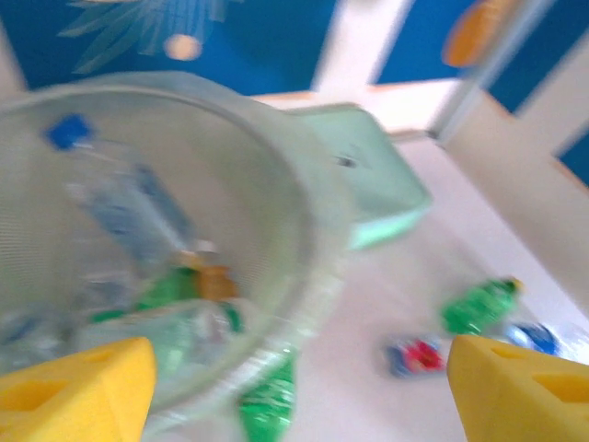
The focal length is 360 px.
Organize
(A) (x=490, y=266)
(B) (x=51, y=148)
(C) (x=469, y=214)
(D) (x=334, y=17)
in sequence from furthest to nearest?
(C) (x=469, y=214)
(A) (x=490, y=266)
(D) (x=334, y=17)
(B) (x=51, y=148)

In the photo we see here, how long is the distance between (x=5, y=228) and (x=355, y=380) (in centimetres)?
42.8

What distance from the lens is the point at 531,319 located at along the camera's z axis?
614 millimetres

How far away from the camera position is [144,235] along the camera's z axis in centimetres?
33.1

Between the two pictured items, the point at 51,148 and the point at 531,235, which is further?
the point at 531,235

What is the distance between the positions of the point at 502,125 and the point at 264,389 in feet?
2.373

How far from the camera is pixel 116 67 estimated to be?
1.481 feet

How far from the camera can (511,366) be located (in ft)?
0.236

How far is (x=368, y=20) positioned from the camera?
564 millimetres

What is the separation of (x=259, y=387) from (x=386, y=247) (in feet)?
1.099

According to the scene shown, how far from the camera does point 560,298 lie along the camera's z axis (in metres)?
0.658

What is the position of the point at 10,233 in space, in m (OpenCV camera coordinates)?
(-0.240, 0.011, 0.302)

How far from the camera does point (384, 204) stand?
56.6 centimetres

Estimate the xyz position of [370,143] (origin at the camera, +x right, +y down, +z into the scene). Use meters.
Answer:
(0.135, -0.138, 0.648)

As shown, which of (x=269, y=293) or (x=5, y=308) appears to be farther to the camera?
(x=5, y=308)

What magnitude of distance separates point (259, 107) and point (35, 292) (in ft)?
0.860

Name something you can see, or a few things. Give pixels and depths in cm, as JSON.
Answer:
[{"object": "blue cap", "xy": [69, 133], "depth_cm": 28.7}]

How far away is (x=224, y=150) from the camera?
32.3 cm
